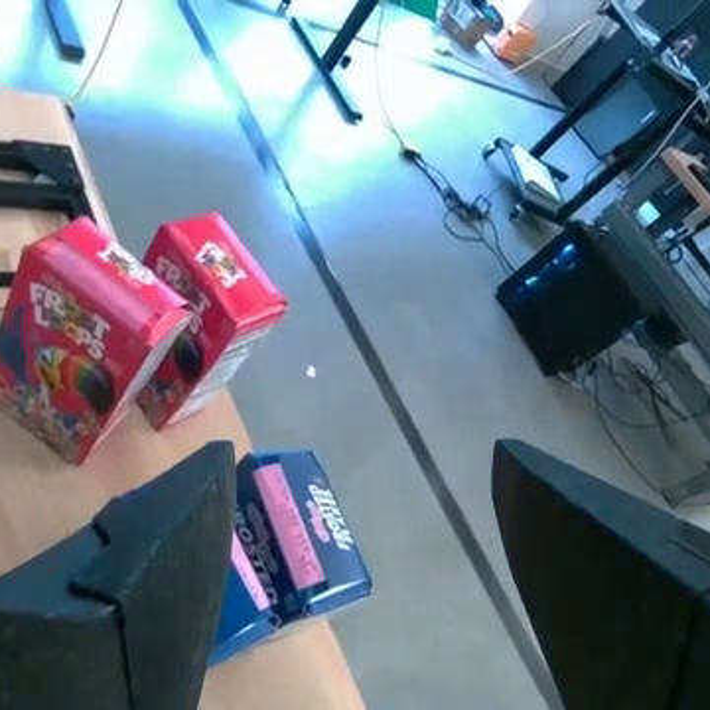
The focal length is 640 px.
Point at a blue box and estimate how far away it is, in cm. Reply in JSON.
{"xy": [292, 531], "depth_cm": 27.2}
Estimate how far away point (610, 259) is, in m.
2.569
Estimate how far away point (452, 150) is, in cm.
361.7
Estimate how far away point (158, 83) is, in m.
2.488
